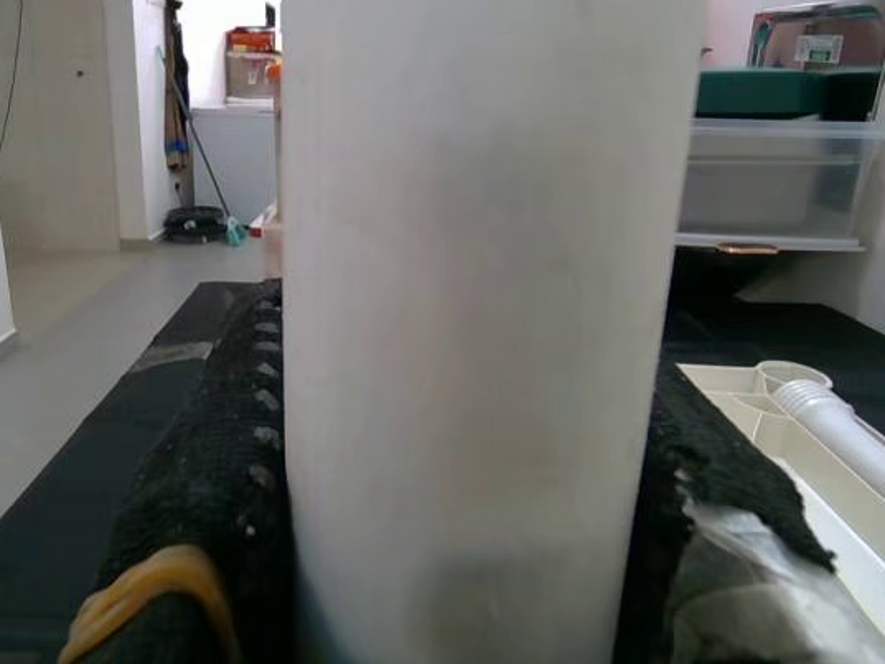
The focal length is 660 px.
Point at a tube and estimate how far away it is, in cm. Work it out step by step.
Position in the image: (488, 269)
Edges: (284, 268), (669, 268)
Apparent span = 669 - 284 = 385 px
Actual span ≈ 3.5 cm
Depth = focal length × actual span / apparent span = 660 × 3.5 / 385 = 6.0 cm
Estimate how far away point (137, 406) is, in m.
0.523
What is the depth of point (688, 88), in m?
0.061
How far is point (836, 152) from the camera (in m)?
0.734
